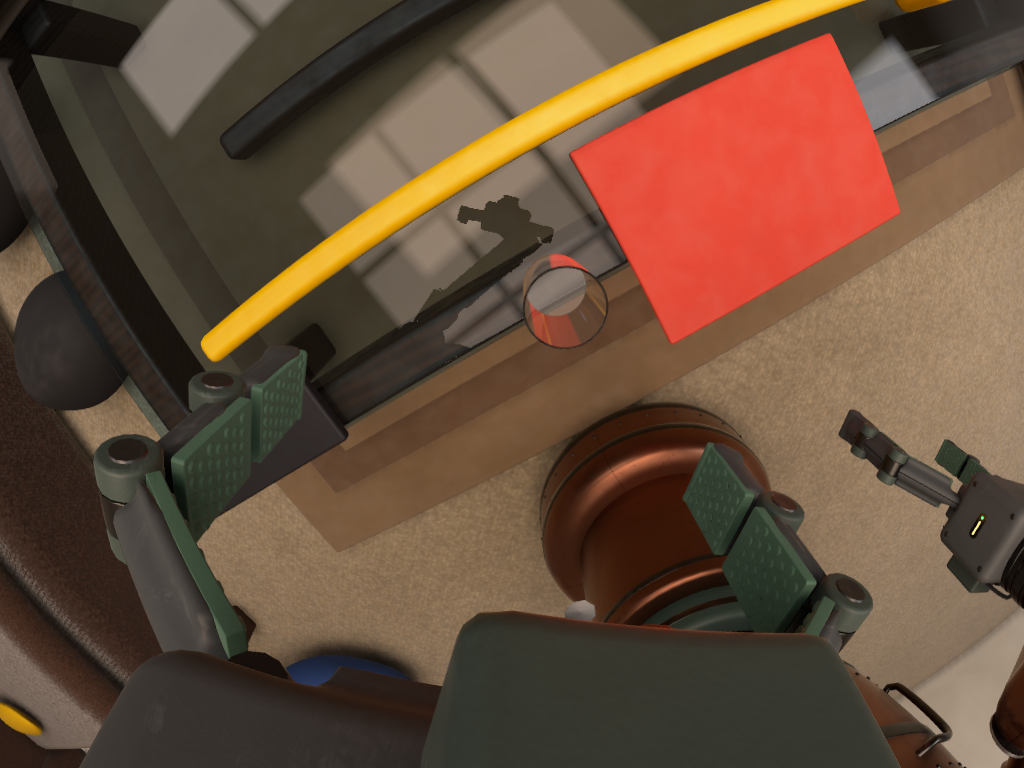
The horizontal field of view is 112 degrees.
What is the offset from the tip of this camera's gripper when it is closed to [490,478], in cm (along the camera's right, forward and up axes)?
(-4.6, 98.7, -19.6)

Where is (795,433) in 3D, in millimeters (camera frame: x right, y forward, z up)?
(693, 1147, -121)

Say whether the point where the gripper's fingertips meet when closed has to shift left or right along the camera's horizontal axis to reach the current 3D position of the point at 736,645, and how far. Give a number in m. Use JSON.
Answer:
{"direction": "right", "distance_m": 0.018}

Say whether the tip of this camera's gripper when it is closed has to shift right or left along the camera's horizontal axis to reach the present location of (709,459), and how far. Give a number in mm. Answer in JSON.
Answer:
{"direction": "right", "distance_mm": 69}

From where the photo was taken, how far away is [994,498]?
0.24 meters

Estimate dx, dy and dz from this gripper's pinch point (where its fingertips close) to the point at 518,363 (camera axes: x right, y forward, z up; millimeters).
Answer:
(15, 873, 57)

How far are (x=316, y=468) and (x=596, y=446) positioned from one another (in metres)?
0.63

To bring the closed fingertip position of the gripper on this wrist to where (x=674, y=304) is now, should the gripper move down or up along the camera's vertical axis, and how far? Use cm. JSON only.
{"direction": "up", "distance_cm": 10.3}

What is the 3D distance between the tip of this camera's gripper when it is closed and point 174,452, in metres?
0.10

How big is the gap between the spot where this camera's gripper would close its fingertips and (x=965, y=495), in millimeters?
337

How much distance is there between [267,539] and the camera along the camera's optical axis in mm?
1249

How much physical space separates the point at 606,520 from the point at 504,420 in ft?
1.00

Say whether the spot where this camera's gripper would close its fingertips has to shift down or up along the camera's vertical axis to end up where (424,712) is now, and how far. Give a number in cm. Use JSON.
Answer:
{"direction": "down", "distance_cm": 1.8}

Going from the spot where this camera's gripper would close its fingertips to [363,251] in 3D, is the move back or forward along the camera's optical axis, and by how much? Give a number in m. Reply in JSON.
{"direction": "forward", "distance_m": 0.340}

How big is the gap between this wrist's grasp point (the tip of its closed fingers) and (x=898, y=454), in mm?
307

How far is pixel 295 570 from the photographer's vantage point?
1289mm

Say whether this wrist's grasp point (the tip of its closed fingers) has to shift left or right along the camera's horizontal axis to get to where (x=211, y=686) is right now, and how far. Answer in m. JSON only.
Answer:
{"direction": "left", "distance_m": 0.026}

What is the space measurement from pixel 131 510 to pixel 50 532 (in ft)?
4.55

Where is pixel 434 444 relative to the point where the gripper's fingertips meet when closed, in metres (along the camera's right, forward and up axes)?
(-0.166, 0.949, -0.116)

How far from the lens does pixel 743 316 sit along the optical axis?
3.343 feet
